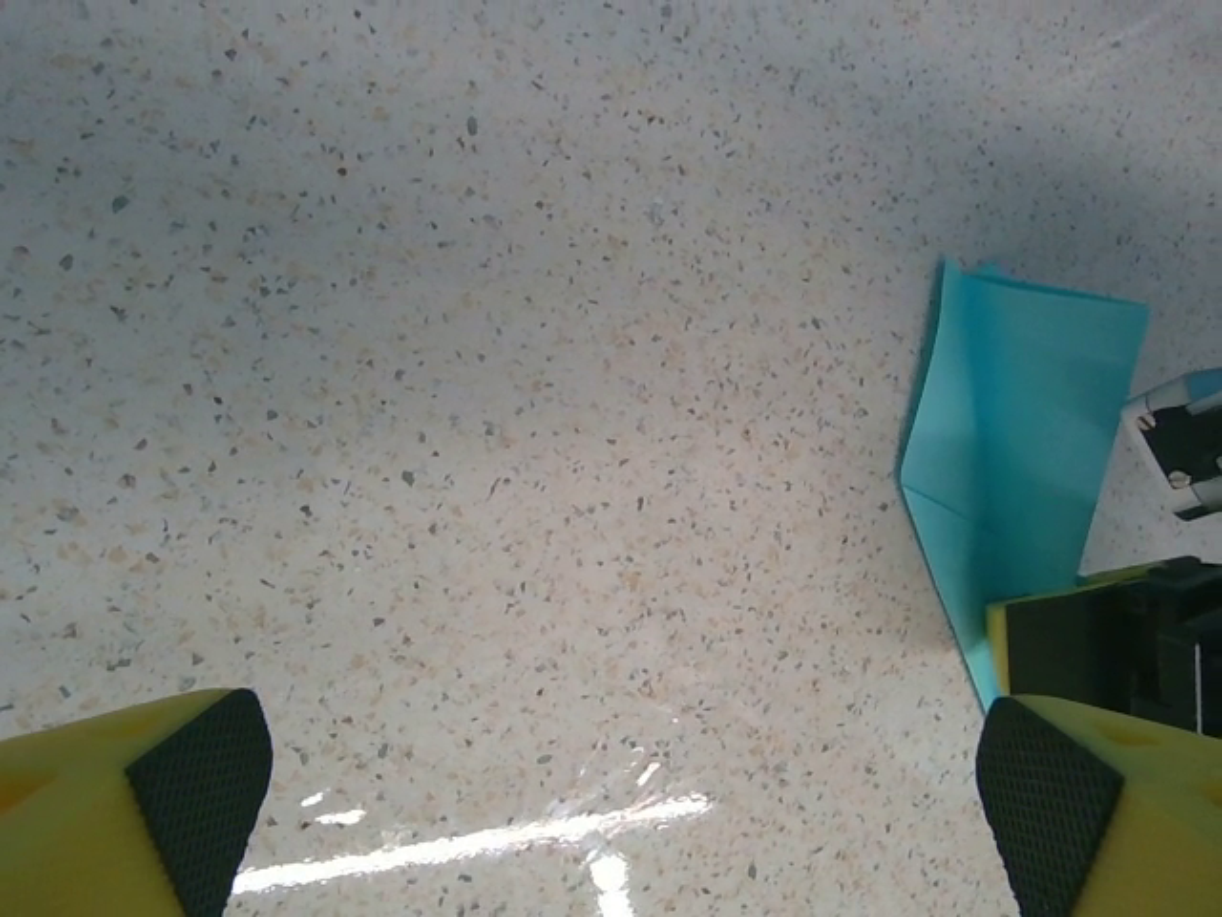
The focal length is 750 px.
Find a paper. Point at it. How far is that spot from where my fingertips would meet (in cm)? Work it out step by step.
Where the fingertips would meet: at (620, 730), depth ≈ 9.3 cm
Paper: at (1028, 371), depth ≈ 32.1 cm
Forward = object depth − fingertip depth = 32.1 − 9.3 = 22.8 cm
Right of the fingertips ≈ 18.0 cm
Down from the fingertips ≈ -7.2 cm
Straight-line distance = √(forward² + right² + down²) = √(22.8² + 18.0² + (-7.2)²) = 29.9 cm
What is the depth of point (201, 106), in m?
0.189
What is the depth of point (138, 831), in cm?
7.0
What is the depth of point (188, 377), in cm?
18.5
